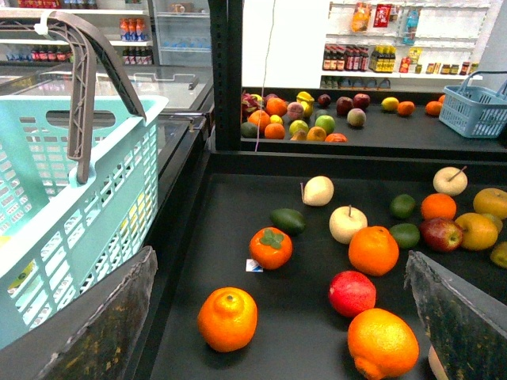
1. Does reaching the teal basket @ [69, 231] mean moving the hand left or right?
Left.
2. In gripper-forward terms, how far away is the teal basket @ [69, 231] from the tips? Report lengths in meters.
About 0.129 m.
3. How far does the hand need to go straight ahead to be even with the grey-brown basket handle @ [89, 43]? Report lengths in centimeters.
About 19.8 cm.
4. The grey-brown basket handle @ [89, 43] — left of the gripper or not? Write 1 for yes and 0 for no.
1
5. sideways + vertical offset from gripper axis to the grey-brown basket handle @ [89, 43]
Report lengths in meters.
Left 0.139 m / up 0.048 m.
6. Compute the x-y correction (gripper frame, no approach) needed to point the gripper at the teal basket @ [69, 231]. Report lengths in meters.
Left 0.159 m / down 0.086 m.
